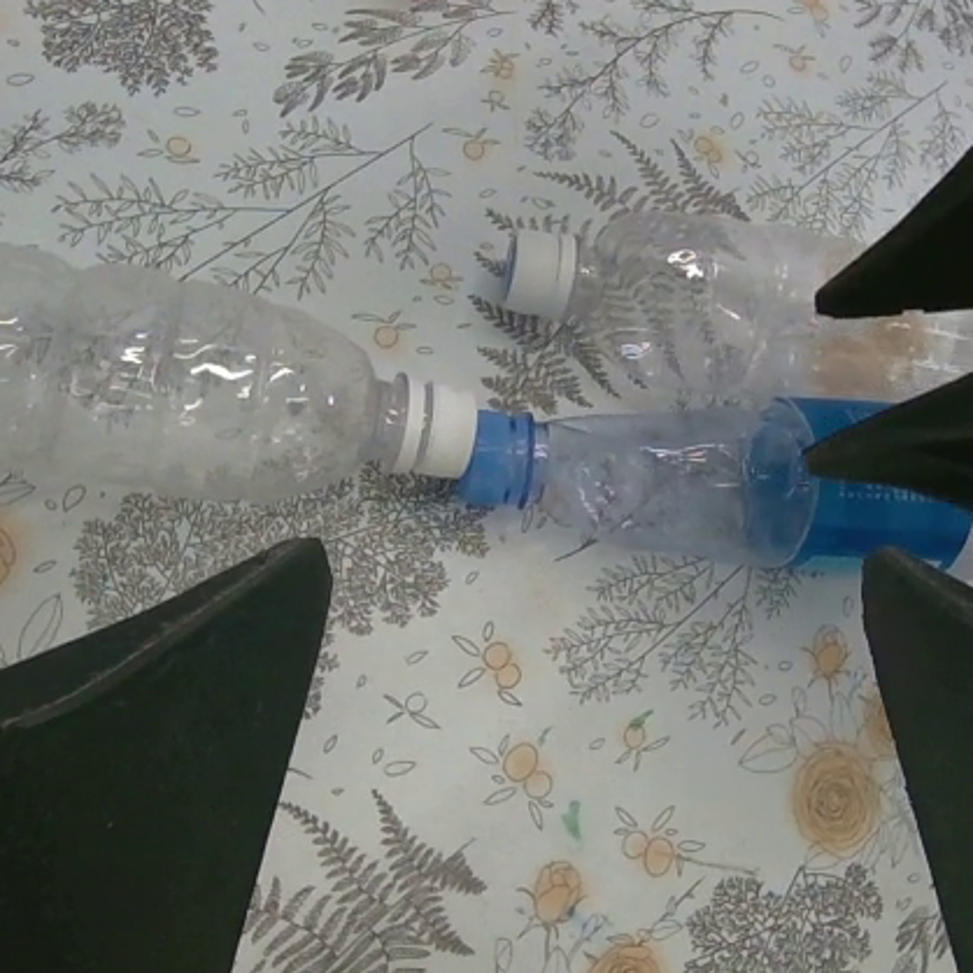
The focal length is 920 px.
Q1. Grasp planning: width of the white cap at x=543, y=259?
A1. The breadth of the white cap at x=543, y=259 is about 2.3 centimeters.

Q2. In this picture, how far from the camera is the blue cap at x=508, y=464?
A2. The camera depth at the blue cap at x=508, y=464 is 29.5 centimeters.

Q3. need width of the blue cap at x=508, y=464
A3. Edge to edge, the blue cap at x=508, y=464 spans 2.3 centimeters.

